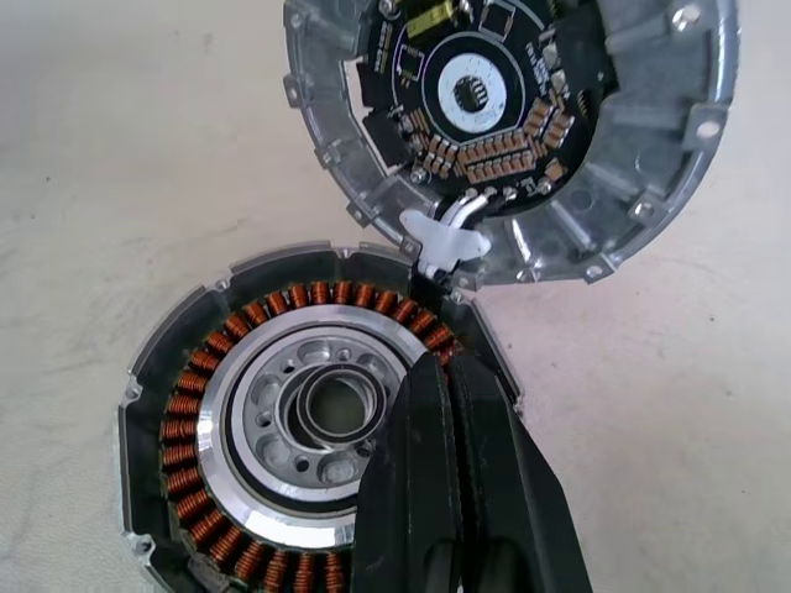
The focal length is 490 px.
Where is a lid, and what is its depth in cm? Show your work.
Pixel: (528, 138)
Opposite edges: (314, 144), (718, 144)
Span in pixels = 718 - 314 = 404 px
Physical span: about 8.8 cm
Depth = focal length * physical span / span in pixels = 490 * 8.8 / 404 = 10.7 cm
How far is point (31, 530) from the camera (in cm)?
11.8
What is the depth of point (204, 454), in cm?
11.0
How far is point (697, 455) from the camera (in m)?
0.131
